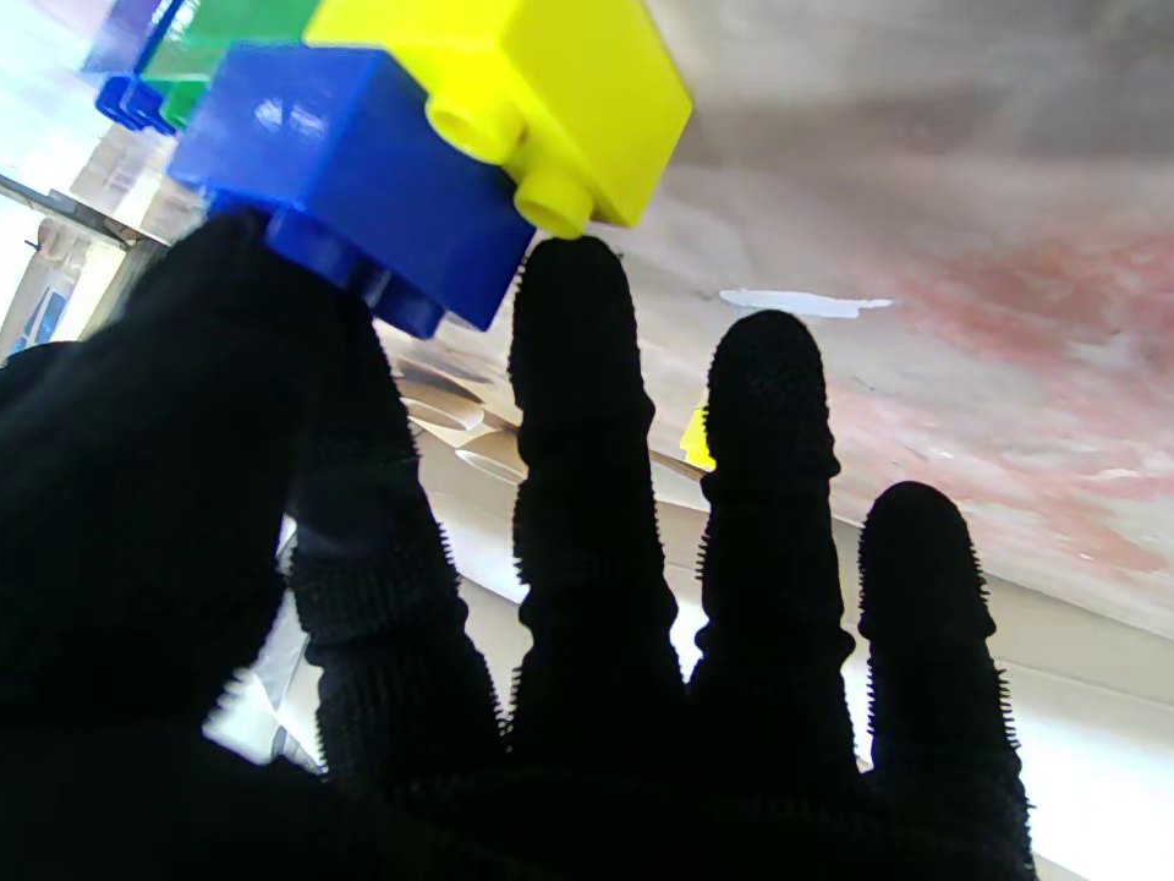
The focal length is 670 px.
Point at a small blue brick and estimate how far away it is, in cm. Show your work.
Location: (313, 144)
Opposite edges: (308, 267), (422, 89)
Apparent span = √((422 − 308)² + (267 − 89)²) = 211 px
Physical span ≈ 2.5 cm
Distance from the camera = focal length × physical span ÷ apparent span = 670 × 2.5 ÷ 211 = 7.9 cm
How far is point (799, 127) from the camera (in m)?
0.09
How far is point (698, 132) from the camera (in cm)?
9.6
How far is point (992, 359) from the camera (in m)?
0.13
